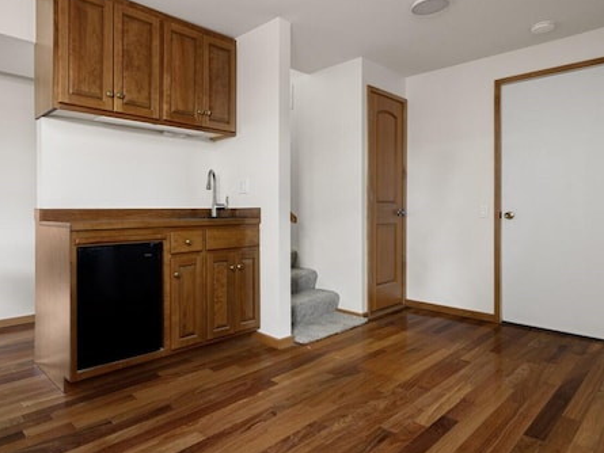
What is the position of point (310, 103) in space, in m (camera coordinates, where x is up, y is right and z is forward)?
(1.30, 0.07, 4.09)

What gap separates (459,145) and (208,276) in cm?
278

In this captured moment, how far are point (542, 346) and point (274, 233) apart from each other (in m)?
2.17

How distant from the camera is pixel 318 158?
13.2ft

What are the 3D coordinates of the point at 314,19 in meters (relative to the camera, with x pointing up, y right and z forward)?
(1.55, 0.08, 2.88)

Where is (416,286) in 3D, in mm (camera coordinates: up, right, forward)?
(-624, 1172, 4332)

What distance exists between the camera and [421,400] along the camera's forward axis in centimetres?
224

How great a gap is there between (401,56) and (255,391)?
3.15 m

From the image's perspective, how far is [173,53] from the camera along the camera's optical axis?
2.69m

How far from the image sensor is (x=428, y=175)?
4218 mm

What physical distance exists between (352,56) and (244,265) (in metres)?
2.20

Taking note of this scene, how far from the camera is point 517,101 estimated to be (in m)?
3.65

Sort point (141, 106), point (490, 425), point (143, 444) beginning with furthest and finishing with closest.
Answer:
point (141, 106) → point (490, 425) → point (143, 444)

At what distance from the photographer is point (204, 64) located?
289cm

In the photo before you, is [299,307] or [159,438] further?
[299,307]

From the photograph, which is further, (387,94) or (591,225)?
(387,94)

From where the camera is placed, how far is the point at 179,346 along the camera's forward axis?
2.59 metres

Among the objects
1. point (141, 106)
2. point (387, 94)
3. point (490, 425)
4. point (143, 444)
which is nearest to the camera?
point (143, 444)

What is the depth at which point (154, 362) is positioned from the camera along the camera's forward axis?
253cm

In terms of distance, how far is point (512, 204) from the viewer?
372cm

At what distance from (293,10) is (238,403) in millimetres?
2571

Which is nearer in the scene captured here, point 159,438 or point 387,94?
point 159,438

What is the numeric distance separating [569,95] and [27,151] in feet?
15.5
